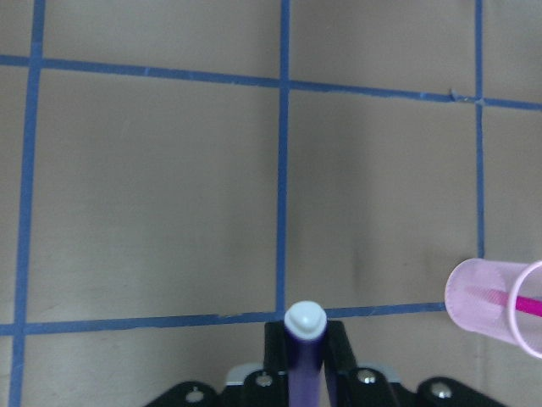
**how far away is the spot at pixel column 306, row 266 from the camera in this shot
(Unit: centimeters) Reply in plain English.**
I'd say 41.5 cm.

**What's the straight distance from the spot at pixel column 306, row 266 over to the spot at pixel column 50, row 355, in centimeters? Reply in plain English.**
They're about 25.5 cm apart.

**Quick one: how much further out is the spot at pixel column 433, row 297 than the spot at pixel column 169, row 199, in centimeters? Reply in plain English.**
Roughly 6.0 cm.

**Can you tell if the spot at pixel column 50, row 355 is closer to the camera than the spot at pixel column 345, row 363?**
No

**What depth would a depth sensor at the camera report for the spot at pixel column 1, row 146, in centimeters? Reply in plain English.**
About 35.5 cm from the camera.

**Please tell me the depth of the spot at pixel column 198, row 37 as seen from the camera. (Unit: centimeters) Reply in plain English.**
I'd estimate 40.4 cm.

